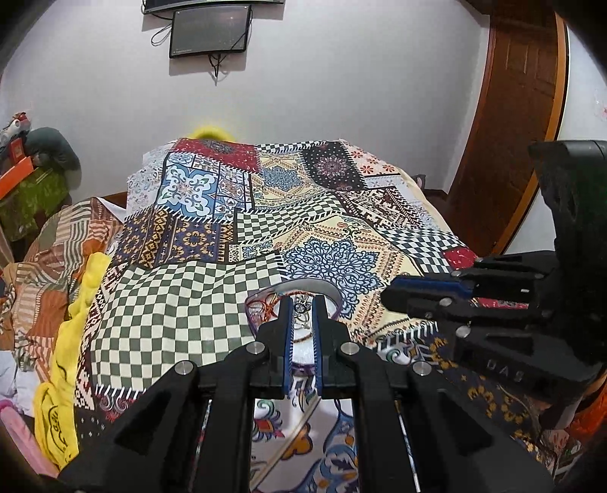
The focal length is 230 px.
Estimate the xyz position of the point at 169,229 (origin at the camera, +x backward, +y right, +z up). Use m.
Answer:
(-0.355, -0.233, 0.026)

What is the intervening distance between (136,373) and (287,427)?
16.5 cm

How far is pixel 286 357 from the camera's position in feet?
0.252

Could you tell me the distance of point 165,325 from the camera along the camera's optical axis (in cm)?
21.3

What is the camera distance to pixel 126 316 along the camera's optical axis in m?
0.206

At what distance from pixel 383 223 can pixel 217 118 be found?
3.719ft

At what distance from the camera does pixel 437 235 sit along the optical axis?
390 mm

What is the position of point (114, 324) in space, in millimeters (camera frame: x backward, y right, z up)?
(-195, -224, -94)

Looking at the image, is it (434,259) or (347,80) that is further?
(347,80)

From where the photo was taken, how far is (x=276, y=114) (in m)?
1.197

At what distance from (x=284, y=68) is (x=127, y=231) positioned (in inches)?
46.28

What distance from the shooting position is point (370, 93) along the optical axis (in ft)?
4.073

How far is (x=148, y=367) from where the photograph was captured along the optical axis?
0.582ft

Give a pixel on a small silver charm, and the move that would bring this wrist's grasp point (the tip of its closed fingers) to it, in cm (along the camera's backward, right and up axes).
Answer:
(301, 303), offset (-11.0, -0.2, -2.7)

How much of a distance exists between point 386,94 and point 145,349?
171.0 cm

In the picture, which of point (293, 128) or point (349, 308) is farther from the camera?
point (293, 128)

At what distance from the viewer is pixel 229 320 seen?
24.0cm

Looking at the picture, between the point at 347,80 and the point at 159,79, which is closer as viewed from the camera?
the point at 159,79
